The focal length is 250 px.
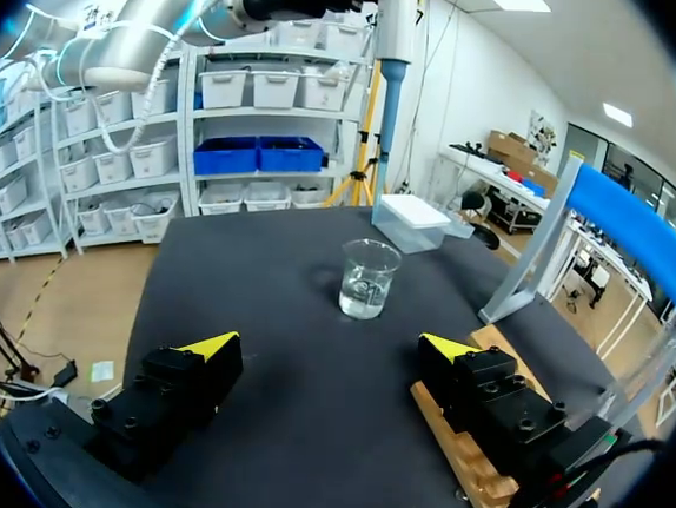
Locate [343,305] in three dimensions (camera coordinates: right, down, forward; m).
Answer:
(0.007, 0.065, 0.306)

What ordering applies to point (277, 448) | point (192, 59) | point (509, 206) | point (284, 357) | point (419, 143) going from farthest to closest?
point (509, 206) → point (419, 143) → point (192, 59) → point (284, 357) → point (277, 448)

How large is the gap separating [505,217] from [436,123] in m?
1.491

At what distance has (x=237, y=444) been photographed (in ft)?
0.504

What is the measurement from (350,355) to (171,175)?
1656mm

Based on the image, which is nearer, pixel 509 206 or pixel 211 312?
pixel 211 312

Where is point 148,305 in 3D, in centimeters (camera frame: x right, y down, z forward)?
(-24.9, 7.0, 25.4)

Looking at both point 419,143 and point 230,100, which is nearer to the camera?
point 230,100

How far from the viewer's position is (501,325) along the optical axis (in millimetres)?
315

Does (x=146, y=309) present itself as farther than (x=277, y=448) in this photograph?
Yes

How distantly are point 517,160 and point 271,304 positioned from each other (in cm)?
337.4

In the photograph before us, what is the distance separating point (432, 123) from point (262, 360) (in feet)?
9.101

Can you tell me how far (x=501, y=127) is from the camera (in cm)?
258.4

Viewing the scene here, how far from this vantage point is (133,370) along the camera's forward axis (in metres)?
0.175

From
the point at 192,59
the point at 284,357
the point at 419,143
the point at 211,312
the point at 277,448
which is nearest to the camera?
the point at 277,448

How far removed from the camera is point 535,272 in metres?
0.340

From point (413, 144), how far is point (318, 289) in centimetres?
248.2

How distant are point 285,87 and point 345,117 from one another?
45.6 cm

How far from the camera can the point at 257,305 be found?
11.75 inches

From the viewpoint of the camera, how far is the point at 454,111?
2.263 metres

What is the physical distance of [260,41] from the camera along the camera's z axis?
1.023 metres

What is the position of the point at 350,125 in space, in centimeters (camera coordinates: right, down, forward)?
(11.3, -111.9, 196.7)

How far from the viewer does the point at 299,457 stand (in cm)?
15.6
